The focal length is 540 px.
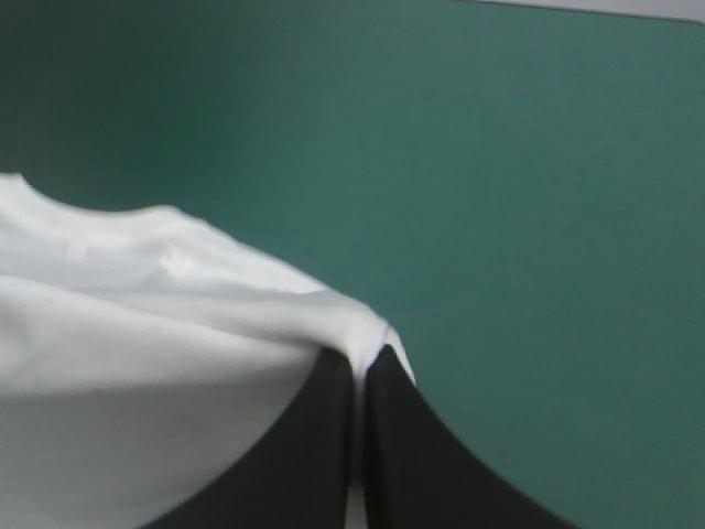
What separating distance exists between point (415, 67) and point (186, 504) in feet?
1.515

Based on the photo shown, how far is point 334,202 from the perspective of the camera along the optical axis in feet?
1.447

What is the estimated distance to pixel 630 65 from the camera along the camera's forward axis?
48.8 centimetres

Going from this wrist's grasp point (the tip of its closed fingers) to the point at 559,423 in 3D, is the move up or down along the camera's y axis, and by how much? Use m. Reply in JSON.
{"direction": "down", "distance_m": 0.101}

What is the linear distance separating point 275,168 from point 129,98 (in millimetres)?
140

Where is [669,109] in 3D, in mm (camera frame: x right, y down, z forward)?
(275, -112, 474)

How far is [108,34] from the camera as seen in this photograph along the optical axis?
19.02 inches

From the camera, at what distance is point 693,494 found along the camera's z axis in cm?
38.1

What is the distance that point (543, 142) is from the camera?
46.2 cm

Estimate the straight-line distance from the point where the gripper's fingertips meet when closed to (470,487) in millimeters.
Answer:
56

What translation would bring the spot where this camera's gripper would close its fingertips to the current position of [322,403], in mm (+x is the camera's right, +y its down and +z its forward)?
(-6, -5, -32)

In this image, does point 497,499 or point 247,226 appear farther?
point 247,226

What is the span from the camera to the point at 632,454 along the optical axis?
1.277 feet

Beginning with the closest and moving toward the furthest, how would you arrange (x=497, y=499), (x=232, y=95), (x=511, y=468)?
1. (x=497, y=499)
2. (x=511, y=468)
3. (x=232, y=95)

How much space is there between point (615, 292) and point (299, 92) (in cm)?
30.4

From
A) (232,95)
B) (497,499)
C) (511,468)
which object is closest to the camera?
(497,499)

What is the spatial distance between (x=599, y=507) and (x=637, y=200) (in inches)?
9.29

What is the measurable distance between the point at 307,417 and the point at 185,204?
0.377m

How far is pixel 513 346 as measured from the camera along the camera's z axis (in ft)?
1.347

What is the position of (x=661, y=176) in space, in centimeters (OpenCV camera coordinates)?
(25.7, -5.1, 45.5)

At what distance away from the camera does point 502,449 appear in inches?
15.29

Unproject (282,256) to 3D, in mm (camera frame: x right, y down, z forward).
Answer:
(-54, 14, 427)

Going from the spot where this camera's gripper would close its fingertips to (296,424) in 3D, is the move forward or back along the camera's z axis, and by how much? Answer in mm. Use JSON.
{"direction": "back", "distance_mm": 38}

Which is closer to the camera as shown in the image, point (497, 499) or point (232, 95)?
point (497, 499)

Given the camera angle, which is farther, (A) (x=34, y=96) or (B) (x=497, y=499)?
(A) (x=34, y=96)

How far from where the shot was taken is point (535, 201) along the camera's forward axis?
44.5 cm

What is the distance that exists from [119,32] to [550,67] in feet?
1.250
